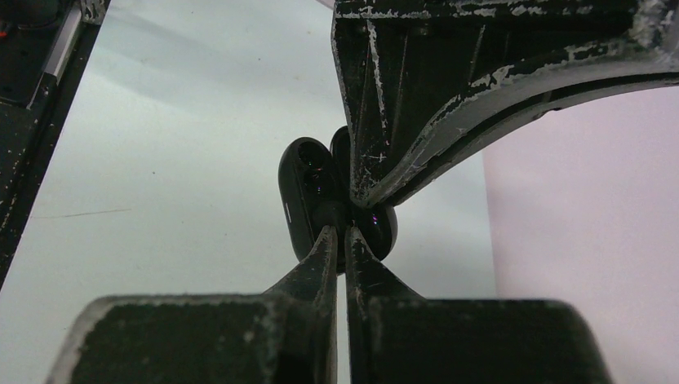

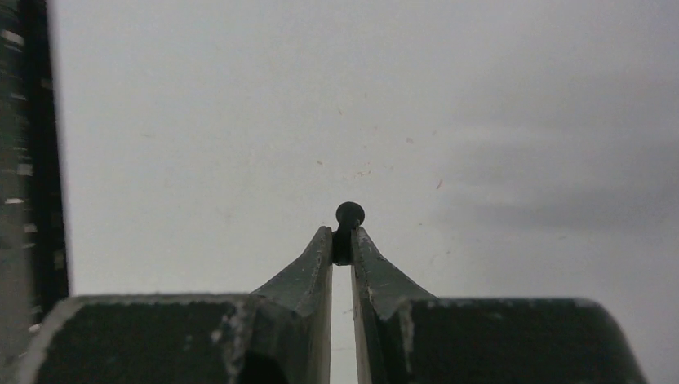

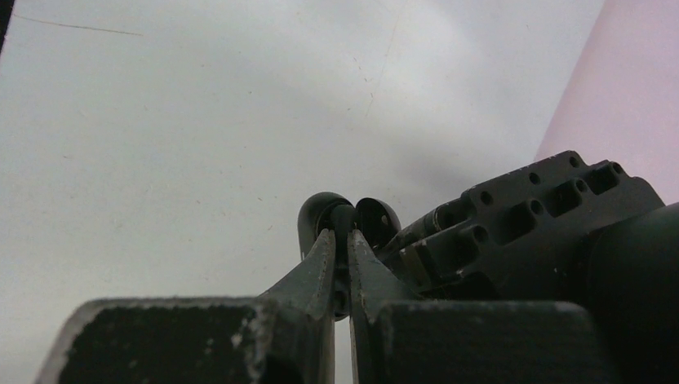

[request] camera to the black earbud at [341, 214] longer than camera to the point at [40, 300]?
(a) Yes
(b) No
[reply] (b)
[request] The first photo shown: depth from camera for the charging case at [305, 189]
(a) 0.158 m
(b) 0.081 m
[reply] (a)
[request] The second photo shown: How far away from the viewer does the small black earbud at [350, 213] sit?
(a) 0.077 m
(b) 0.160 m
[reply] (b)
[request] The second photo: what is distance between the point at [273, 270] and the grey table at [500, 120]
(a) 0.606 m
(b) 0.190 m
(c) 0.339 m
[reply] (b)
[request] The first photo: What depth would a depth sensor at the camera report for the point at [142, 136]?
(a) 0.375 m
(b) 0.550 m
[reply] (a)
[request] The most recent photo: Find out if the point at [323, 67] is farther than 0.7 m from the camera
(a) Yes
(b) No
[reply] (b)
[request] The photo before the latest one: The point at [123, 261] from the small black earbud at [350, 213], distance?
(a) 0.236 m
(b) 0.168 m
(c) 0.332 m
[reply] (b)
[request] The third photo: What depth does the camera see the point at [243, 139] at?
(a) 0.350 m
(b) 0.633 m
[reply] (a)
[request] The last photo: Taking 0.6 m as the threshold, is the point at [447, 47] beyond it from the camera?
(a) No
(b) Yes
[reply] (a)
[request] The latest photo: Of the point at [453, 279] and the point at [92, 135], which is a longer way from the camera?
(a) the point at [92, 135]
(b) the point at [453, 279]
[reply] (a)
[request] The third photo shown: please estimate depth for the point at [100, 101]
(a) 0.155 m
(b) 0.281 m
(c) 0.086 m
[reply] (b)
